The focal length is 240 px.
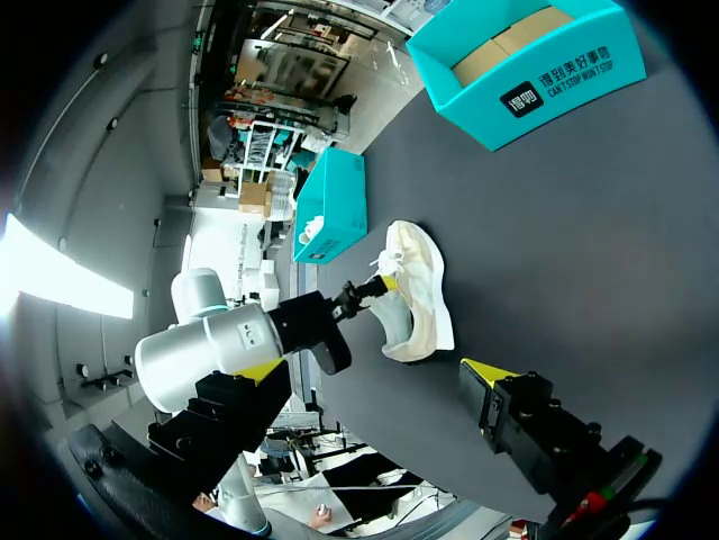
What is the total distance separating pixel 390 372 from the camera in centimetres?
55.1

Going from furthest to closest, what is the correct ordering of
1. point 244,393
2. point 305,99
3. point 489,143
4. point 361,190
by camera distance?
point 305,99, point 361,190, point 489,143, point 244,393

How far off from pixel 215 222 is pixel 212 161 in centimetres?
134.6

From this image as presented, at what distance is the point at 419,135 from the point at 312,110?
317.8 cm

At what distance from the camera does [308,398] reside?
1.304 meters

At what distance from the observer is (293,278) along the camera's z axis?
1549 mm

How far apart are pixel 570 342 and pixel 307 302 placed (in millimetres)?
357

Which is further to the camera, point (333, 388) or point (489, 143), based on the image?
point (333, 388)

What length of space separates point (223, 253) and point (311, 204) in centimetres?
430.8

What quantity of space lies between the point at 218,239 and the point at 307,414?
160.22 inches

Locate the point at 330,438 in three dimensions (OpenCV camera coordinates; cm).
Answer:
(-45.3, 164.4, 197.3)

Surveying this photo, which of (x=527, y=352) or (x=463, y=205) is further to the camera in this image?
(x=463, y=205)

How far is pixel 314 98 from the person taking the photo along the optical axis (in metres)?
2.860

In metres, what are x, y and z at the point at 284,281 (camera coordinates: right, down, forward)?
(-0.736, 0.040, 1.824)

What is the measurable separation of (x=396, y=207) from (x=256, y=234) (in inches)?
188.58

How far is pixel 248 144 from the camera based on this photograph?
113.07 inches

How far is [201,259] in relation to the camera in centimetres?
394.7

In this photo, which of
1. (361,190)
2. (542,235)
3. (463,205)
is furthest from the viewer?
(361,190)

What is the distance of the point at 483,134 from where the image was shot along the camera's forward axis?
0.961ft

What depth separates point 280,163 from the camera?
3.673 metres

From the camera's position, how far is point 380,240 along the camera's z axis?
626 mm

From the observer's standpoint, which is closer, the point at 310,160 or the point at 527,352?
the point at 527,352

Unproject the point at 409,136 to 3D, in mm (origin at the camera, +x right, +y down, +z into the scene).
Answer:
(90, -366, 536)
